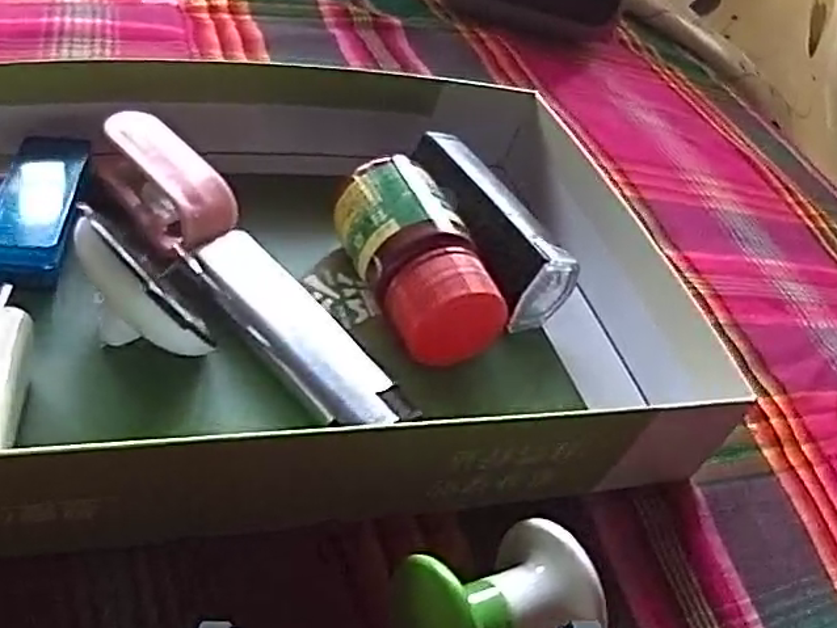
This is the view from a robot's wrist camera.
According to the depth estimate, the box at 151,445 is 13.4 cm from the camera.
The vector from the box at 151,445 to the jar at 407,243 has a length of 9.6 cm.
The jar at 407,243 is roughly 2.9 cm across.
